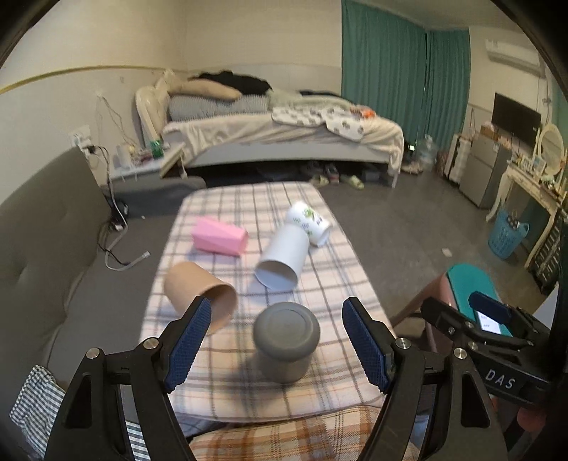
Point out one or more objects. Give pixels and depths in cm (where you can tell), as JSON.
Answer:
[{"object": "grey sofa", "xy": [43, 227]}, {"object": "patterned white cup", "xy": [309, 222], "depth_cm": 41.5}, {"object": "pink cup", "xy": [220, 236], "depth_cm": 39.3}, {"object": "plaid-covered table", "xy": [320, 294], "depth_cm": 34.9}, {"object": "blue basket", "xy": [506, 236]}, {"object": "grey cup", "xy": [286, 340], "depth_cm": 18.9}]

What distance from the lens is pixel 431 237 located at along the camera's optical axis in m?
1.257

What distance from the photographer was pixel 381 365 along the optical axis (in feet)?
0.219

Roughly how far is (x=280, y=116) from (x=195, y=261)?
57.14 inches

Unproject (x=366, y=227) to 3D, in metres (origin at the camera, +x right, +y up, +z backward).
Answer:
(0.592, 0.099, -1.340)

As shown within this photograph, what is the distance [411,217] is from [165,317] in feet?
5.574

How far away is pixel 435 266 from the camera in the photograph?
1055 mm

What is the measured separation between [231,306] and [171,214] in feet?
2.476

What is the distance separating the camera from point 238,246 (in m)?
0.397

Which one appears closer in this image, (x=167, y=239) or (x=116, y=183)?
(x=167, y=239)

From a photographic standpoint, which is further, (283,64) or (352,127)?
(283,64)

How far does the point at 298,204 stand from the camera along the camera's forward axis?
0.440 m

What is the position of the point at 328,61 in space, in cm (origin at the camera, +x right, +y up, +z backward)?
(72.1, 248.0, -215.6)

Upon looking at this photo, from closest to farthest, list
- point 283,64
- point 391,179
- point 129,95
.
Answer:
point 129,95 < point 391,179 < point 283,64

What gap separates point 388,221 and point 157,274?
1461 millimetres

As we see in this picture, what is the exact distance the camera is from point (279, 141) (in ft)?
4.892

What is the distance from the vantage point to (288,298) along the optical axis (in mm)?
345

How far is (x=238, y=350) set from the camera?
0.276 metres
